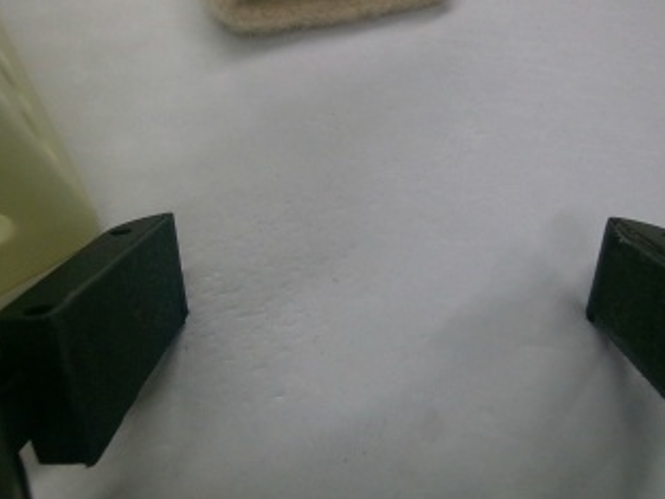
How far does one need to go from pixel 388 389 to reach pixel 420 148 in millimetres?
61

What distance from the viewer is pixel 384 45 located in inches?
5.24

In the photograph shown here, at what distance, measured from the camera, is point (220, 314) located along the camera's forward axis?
0.332 ft

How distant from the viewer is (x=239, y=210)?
112 mm

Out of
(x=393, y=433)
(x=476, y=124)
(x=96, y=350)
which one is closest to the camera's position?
(x=96, y=350)

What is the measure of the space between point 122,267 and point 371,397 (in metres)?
0.05

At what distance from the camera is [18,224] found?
0.292ft

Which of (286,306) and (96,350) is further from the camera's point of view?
(286,306)

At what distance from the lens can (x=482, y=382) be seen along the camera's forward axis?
9.3 cm

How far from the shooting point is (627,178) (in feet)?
0.37

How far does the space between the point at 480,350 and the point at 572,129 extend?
0.07m

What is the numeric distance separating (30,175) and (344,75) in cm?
8.0

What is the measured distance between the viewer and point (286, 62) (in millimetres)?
131

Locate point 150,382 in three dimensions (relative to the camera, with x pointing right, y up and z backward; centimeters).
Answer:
(-3.7, -2.7, -9.6)

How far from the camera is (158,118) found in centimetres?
12.4

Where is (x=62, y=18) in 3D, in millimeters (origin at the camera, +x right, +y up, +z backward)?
(-79, 68, -140)

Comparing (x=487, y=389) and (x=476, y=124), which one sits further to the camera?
(x=476, y=124)

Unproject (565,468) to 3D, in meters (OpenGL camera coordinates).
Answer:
(0.045, -0.042, -0.086)

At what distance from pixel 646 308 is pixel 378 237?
55 millimetres

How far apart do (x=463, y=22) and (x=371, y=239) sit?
0.08m

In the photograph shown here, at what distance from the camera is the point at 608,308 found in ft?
0.29

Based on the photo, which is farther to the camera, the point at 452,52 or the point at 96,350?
the point at 452,52

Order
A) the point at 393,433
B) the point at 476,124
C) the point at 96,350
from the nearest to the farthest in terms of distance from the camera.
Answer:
the point at 96,350 < the point at 393,433 < the point at 476,124
